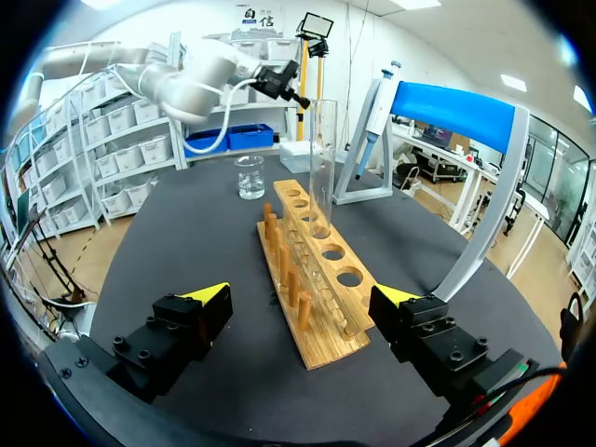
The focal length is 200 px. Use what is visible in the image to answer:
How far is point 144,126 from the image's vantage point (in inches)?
47.47

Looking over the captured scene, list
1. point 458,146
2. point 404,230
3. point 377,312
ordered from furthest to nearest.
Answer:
point 458,146, point 404,230, point 377,312

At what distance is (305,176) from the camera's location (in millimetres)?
540

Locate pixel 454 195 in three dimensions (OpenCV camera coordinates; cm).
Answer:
(239.0, -34.7, 238.1)

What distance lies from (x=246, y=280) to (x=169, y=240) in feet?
0.59

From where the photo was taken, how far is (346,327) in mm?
156

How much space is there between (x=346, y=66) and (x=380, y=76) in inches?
23.99

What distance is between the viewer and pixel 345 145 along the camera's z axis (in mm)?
2567

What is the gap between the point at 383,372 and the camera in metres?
0.14

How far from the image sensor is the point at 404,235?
1.080 ft

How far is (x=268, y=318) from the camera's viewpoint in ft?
0.65

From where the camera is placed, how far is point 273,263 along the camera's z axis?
25.4cm

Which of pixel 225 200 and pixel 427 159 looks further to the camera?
pixel 427 159

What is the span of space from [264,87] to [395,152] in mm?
3044

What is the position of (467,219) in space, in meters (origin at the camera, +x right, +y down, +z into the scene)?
(1.945, 0.024, 1.697)

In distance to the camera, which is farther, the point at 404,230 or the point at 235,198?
the point at 235,198

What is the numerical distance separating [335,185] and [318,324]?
14.91 inches
